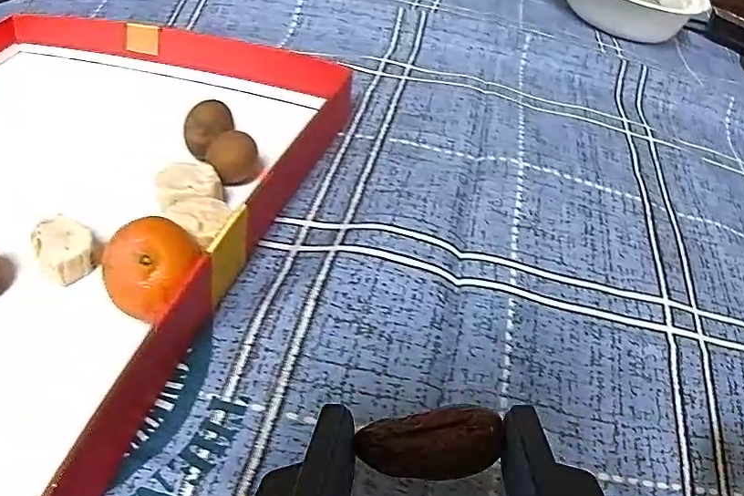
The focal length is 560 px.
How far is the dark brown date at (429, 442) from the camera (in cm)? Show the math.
Physical size: about 1.5 cm
Edge pixels: (425, 412), (436, 479)
Size in the image = sqrt((436 - 425)^2 + (479 - 412)^2) = 68 px
Distance from the camera = focal length * physical size / size in the image = 560 * 1.5 / 68 = 12.4 cm
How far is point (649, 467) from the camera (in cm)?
16.9
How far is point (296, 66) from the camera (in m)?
0.27
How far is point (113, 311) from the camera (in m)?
0.18
